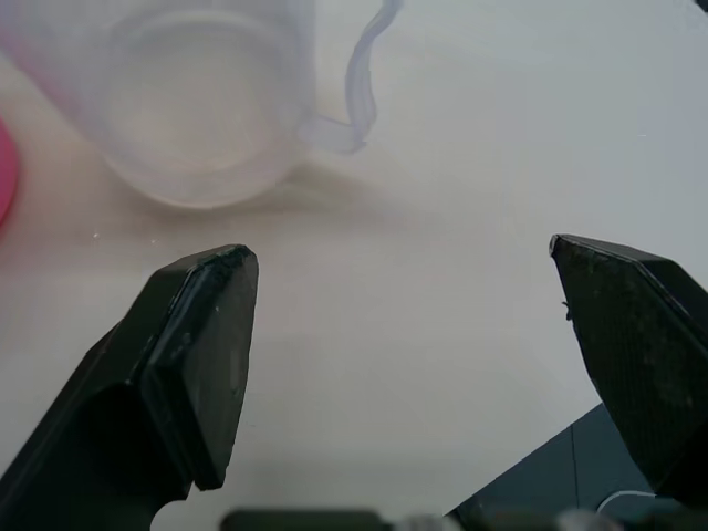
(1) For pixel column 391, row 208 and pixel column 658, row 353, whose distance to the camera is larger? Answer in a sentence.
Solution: I think pixel column 391, row 208.
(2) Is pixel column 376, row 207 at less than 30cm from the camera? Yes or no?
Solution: Yes
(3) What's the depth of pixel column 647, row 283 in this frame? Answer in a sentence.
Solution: It's about 6.6cm away.
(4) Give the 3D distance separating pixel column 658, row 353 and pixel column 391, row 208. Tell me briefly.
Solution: 12.3cm or so.
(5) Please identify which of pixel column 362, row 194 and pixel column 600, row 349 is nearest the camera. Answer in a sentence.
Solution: Pixel column 600, row 349 is the nearer one.
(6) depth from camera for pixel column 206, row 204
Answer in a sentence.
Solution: It's roughly 17.1cm from the lens.
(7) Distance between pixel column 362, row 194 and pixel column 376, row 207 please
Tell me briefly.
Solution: About 0.8cm.
